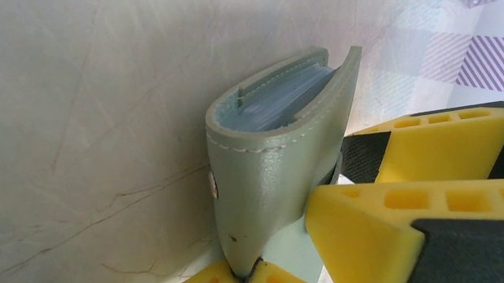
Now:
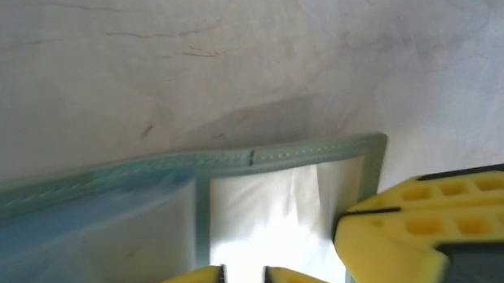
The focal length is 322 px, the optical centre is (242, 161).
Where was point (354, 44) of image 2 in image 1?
out of view
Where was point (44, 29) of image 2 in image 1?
out of view
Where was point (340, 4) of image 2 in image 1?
out of view
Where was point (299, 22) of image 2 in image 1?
out of view
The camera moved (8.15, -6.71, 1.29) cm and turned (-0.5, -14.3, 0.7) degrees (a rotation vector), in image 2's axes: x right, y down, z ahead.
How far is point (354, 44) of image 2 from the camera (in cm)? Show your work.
Same point in image 1: out of view, so can't triangulate
Depth by eye ~ 12.4 cm
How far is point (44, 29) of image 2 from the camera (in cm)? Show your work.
Same point in image 1: out of view, so can't triangulate
Depth by eye ~ 6.2 cm
